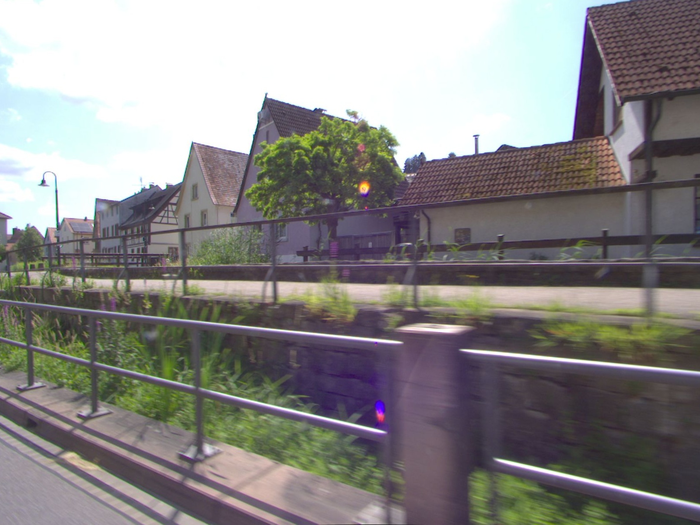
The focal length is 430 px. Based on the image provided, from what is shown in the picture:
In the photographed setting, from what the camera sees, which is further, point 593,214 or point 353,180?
point 353,180

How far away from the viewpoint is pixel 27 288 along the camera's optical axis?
37.1 feet

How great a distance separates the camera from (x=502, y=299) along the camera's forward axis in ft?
14.7

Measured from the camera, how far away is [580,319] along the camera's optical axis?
3.10m

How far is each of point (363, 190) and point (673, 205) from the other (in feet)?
29.3

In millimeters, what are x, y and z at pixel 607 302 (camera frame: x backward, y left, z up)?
(-3814, -2341, -355)

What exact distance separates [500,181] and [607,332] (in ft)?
36.8

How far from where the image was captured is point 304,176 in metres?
13.8

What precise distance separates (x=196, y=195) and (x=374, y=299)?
4131 centimetres

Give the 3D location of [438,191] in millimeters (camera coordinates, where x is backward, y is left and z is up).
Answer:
(-14121, -2935, 2258)

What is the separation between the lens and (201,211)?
41.3 metres

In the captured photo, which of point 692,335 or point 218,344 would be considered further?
point 218,344

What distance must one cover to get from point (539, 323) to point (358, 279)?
485 centimetres

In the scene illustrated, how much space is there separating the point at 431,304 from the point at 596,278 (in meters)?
3.04

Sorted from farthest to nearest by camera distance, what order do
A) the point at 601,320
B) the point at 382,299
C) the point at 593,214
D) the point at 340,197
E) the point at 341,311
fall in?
the point at 340,197
the point at 593,214
the point at 382,299
the point at 341,311
the point at 601,320

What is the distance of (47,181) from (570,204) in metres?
25.3

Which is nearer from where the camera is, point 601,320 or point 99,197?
point 601,320

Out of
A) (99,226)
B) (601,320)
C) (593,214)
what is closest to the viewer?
(601,320)

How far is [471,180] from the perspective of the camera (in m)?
13.9

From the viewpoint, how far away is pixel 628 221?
10984 mm

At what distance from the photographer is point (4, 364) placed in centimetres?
652

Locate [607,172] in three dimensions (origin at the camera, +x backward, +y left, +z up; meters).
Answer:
(-11.69, -7.14, 2.40)

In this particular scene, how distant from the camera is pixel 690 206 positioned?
33.7 feet
